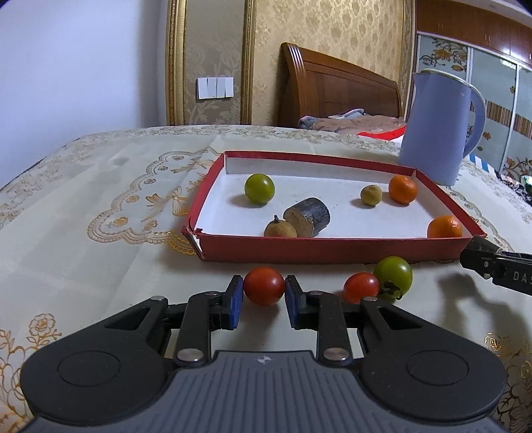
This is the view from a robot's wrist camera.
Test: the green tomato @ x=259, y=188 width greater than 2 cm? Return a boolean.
True

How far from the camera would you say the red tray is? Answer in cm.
25.1 cm

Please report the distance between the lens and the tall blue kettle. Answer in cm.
39.9 cm

